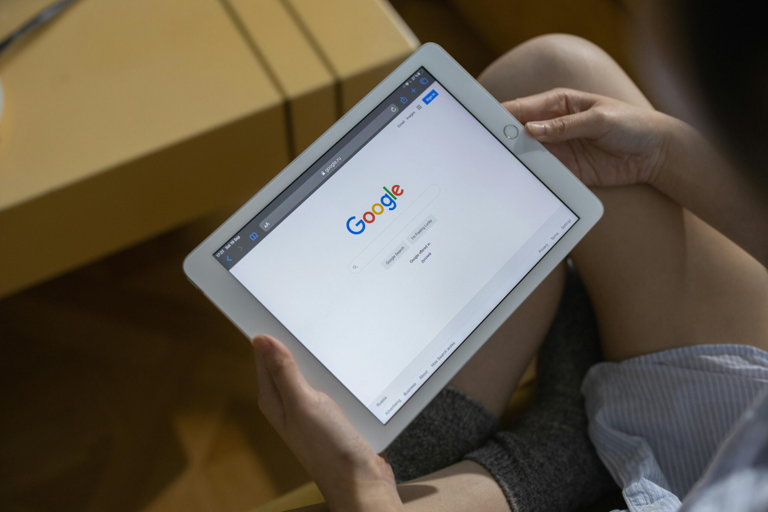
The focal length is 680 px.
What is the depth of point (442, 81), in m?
0.523
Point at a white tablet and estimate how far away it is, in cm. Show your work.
Pixel: (396, 243)
Opposite edges: (280, 338), (528, 136)
Span in pixels = sqrt((528 - 280)^2 + (338 - 136)^2) = 320 px
Actual span: about 23.5 cm
Depth = focal length * actual span / span in pixels = 680 * 23.5 / 320 = 49.9 cm
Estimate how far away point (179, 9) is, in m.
0.678
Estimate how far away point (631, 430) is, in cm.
54.7
